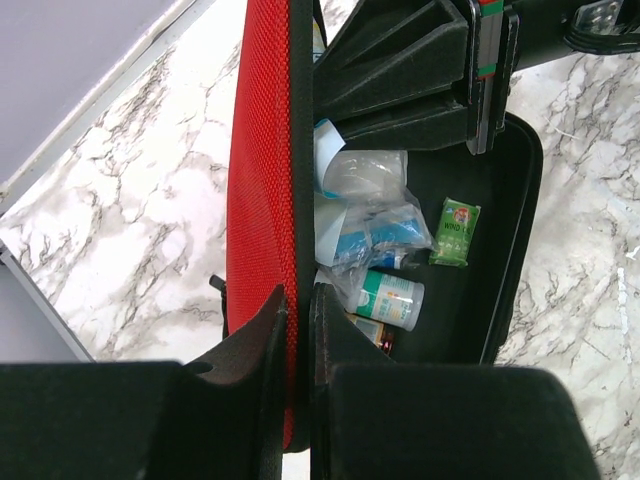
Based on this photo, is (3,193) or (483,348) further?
(3,193)

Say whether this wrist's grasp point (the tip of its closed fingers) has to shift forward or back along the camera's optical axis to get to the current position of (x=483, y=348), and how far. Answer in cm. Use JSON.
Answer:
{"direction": "forward", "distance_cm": 18.5}

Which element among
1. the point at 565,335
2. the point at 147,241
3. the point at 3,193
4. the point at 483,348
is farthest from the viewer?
the point at 3,193

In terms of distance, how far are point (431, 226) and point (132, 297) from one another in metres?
0.335

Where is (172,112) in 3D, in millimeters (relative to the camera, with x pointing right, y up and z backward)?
(-178, 156, -459)

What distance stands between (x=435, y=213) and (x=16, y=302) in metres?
0.487

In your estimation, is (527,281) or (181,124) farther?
(181,124)

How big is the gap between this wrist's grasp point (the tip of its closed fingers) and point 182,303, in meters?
0.322

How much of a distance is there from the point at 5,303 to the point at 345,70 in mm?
495

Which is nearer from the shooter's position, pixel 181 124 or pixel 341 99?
pixel 341 99

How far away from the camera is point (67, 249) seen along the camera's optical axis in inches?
18.01

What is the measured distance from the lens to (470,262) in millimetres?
375

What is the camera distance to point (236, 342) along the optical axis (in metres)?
0.090

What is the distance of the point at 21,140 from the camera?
1.529 ft

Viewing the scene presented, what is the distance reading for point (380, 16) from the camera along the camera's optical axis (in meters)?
0.172

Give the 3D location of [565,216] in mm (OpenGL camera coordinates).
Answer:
(241, 29, -387)

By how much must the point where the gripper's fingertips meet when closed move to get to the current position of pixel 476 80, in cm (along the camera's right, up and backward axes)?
(6.7, 8.3, -0.2)

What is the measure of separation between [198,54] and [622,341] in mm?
545

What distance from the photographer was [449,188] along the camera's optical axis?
15.08 inches

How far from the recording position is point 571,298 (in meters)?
0.378

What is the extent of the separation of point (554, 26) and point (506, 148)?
200 millimetres

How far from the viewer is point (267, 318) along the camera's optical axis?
107 millimetres

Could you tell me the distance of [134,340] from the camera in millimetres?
434

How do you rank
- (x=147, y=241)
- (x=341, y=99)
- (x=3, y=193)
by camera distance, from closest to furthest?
(x=341, y=99), (x=147, y=241), (x=3, y=193)

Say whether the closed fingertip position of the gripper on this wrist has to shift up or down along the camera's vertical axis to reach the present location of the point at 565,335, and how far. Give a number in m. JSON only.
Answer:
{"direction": "down", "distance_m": 0.069}

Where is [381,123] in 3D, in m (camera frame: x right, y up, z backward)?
(0.024, 0.050, -0.162)

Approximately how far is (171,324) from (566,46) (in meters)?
0.416
